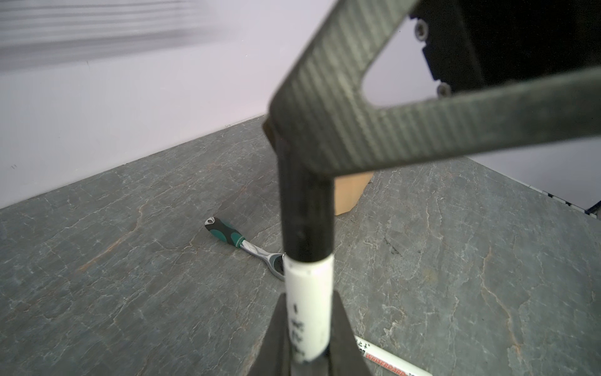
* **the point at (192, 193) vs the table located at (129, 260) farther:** the point at (192, 193)
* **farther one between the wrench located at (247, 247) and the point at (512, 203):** the point at (512, 203)
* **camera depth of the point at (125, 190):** 37.5 cm
